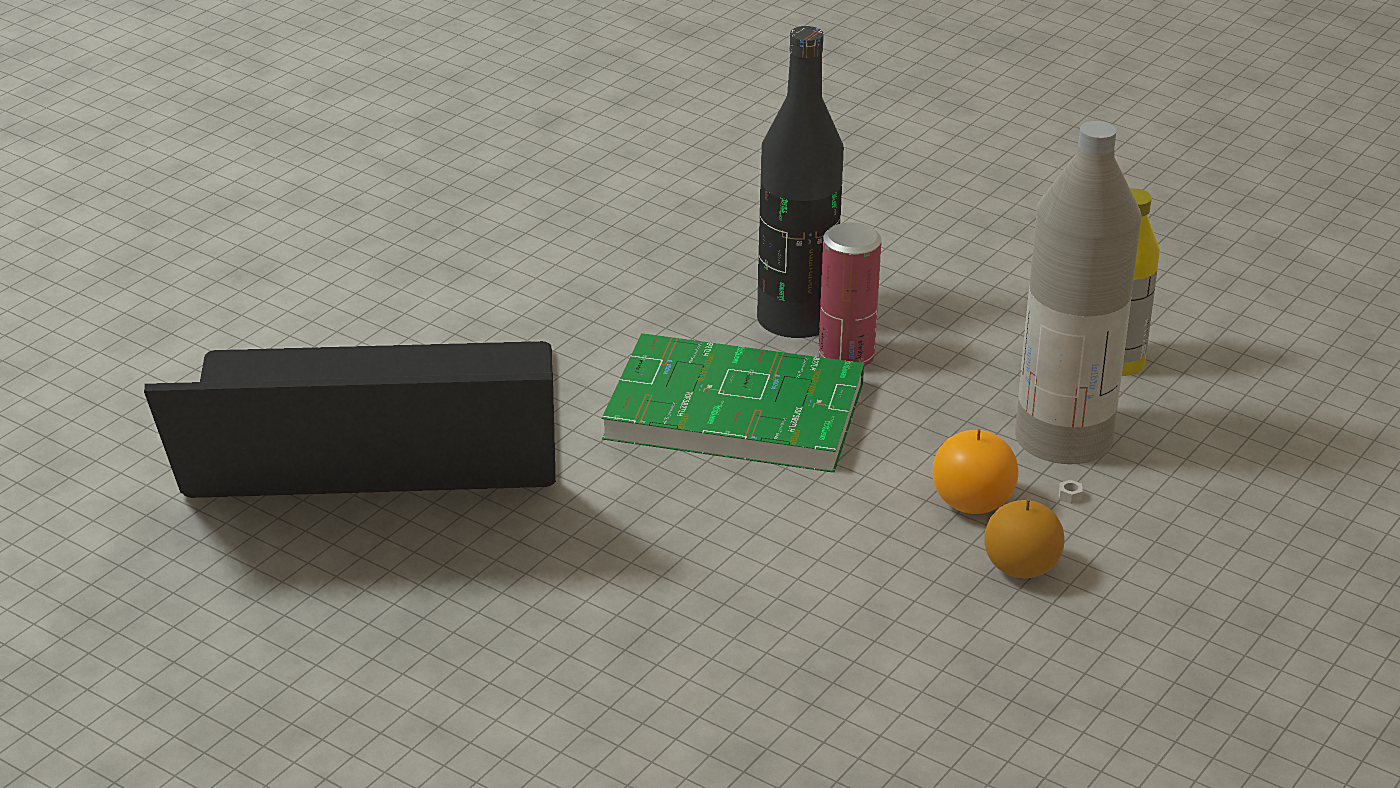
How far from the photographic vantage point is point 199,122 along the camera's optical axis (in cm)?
272.7

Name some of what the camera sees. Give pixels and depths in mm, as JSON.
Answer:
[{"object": "laptop", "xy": [361, 420], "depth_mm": 2040}, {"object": "book", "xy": [734, 402], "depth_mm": 2246}]

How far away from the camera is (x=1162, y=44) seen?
2.909 meters

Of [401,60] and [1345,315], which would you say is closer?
[1345,315]

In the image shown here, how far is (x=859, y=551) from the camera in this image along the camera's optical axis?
210.5 cm

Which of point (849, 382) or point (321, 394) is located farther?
point (849, 382)

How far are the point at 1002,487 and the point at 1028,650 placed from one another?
171mm

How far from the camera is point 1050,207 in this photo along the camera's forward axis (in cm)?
210.1

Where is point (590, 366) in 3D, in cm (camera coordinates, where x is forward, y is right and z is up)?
(233.5, -10.2, 2.6)

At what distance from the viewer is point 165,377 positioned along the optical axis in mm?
2313

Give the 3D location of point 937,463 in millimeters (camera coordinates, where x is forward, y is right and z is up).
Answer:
(2131, 203, -59)

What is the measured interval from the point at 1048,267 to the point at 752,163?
2.005ft

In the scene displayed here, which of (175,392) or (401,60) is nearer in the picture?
(175,392)

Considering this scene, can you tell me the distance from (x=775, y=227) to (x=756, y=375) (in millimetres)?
144

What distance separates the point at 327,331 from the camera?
7.810 ft

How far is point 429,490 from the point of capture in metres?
2.171

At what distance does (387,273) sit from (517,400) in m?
0.492

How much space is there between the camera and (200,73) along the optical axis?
9.264 feet
